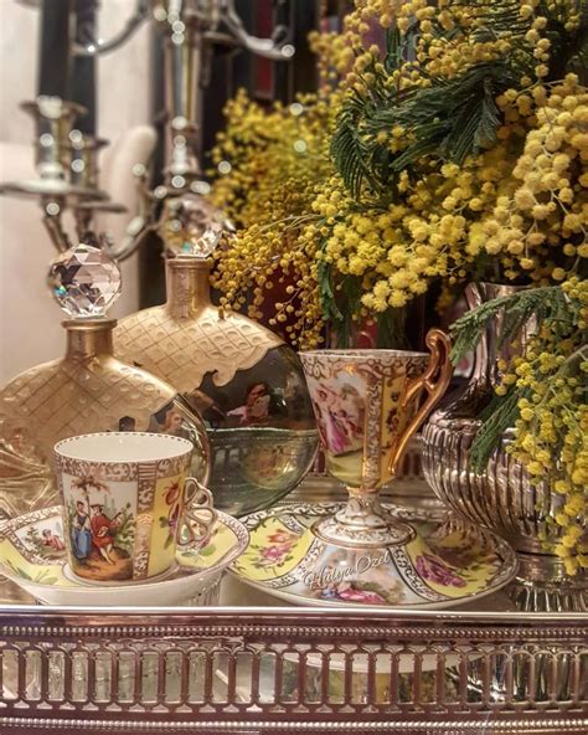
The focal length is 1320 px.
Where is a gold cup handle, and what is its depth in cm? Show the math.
Location: (432, 389)
Opposite edges: (391, 476), (447, 335)
Span in the image = sqrt((447 - 391)**2 + (476 - 335)**2) = 152 px
True span ~ 7.4 cm
Depth = focal length * true span / span in the image = 1320 * 7.4 / 152 = 64.3 cm
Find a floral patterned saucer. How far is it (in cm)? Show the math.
Location: (377, 570)
Opposite edges: (241, 555), (514, 568)
Span in the image = sqrt((514 - 241)**2 + (568 - 555)**2) = 273 px
True span ~ 13.4 cm
Depth = focal length * true span / span in the image = 1320 * 13.4 / 273 = 64.8 cm
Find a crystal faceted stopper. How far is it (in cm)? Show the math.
Location: (84, 281)
Opposite edges: (70, 248), (99, 315)
Span in the image = sqrt((99 - 70)**2 + (315 - 248)**2) = 73 px
True span ~ 3.8 cm
Depth = focal length * true span / span in the image = 1320 * 3.8 / 73 = 68.7 cm
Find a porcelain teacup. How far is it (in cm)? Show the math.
Location: (129, 504)
Opposite edges: (91, 435), (166, 571)
Span in the image = sqrt((166 - 91)**2 + (571 - 435)**2) = 155 px
True span ~ 7.0 cm
Depth = focal length * true span / span in the image = 1320 * 7.0 / 155 = 59.6 cm
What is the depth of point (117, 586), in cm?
58.4
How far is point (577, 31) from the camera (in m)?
0.627
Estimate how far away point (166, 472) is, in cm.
59.3
